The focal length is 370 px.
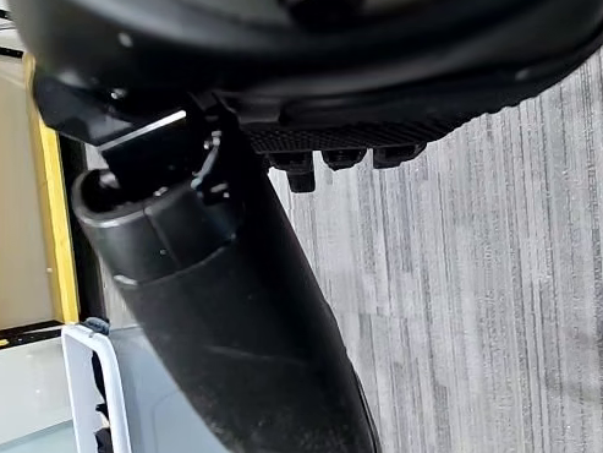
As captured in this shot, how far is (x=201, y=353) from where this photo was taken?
77mm

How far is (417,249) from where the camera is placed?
0.63 metres

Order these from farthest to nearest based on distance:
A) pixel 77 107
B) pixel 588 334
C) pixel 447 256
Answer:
1. pixel 447 256
2. pixel 588 334
3. pixel 77 107

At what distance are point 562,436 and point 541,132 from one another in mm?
410

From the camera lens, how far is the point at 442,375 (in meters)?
0.61

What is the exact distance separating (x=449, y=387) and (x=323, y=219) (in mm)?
391

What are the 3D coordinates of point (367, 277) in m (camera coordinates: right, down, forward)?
(0.129, 0.100, 0.711)

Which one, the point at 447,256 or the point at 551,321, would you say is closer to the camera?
the point at 551,321

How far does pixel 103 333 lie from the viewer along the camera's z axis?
2.293ft

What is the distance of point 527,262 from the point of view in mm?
505

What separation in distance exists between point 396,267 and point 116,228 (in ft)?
2.08

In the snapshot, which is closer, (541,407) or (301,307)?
(301,307)

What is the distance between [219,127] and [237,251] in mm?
23

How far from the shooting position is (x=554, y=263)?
19.03 inches

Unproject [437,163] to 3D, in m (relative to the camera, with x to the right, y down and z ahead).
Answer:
(0.217, -0.100, 0.594)

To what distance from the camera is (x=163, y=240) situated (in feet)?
0.22

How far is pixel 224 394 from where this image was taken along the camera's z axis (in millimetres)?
82

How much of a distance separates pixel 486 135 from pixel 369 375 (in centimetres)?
48.5

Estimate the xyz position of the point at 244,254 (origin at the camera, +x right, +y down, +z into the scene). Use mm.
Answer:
(-11, 6, 72)

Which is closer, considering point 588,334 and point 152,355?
point 588,334

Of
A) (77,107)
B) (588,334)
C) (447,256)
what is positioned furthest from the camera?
(447,256)

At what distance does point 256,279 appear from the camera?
7.4 cm

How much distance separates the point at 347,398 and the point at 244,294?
0.141 ft
